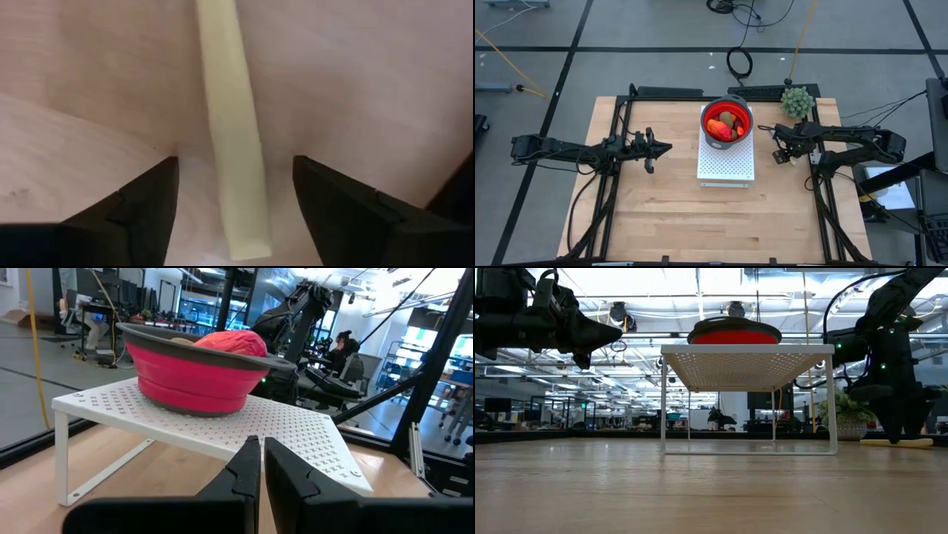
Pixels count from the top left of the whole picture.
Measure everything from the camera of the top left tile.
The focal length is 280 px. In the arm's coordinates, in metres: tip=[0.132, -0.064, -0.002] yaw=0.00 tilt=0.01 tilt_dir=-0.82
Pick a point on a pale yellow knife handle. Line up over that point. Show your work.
Pale yellow knife handle: pixel (234, 128)
Going straight down, the gripper lands at: (235, 166)
Error right in the image ≈ -0.001 m
Error up in the image ≈ 0.017 m
Image right, in the arm's axes = (cos(yaw), sin(yaw)) = (cos(0.00), sin(0.00)) = (1.000, 0.000)
Image up, in the arm's axes = (-sin(yaw), cos(yaw)) = (0.000, 1.000)
Move = error right × image right + error up × image up = -0.001 × (1.000, 0.000) + 0.017 × (0.000, 1.000) = (-0.001, 0.017) m
Target = tip + move = (0.132, -0.064) + (-0.001, 0.017) = (0.131, -0.047) m
Length of the move = √((-0.001)² + 0.017²) = 0.017 m
Lined up already (within 0.02 m)? 0.017 < 0.02, so yes
